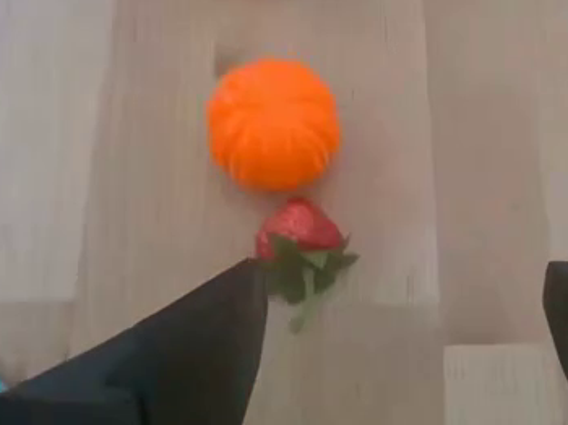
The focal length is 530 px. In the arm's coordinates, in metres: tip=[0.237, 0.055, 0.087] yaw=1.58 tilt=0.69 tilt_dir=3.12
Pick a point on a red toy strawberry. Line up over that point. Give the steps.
Red toy strawberry: at (302, 242)
Where the gripper would land: (385, 331)
Error right in the image ~ -0.030 m
Error up in the image ~ 0.027 m
Image right, in the arm's axes = (cos(yaw), sin(yaw)) = (cos(1.58), sin(1.58)) = (-0.009, 1.000)
Image up, in the arm's axes = (-sin(yaw), cos(yaw)) = (-1.000, -0.009)
Move = error right * image right + error up * image up = -0.030 * (-0.009, 1.000) + 0.027 * (-1.000, -0.009) = (-0.027, -0.030) m
Target = tip + move = (0.237, 0.055) + (-0.027, -0.030) = (0.210, 0.025) m
Distance to move = sqrt((-0.027)**2 + (-0.030)**2) = 0.040 m
Lined up to begin with (within 0.02 m)? 0.040 >= 0.02, so no
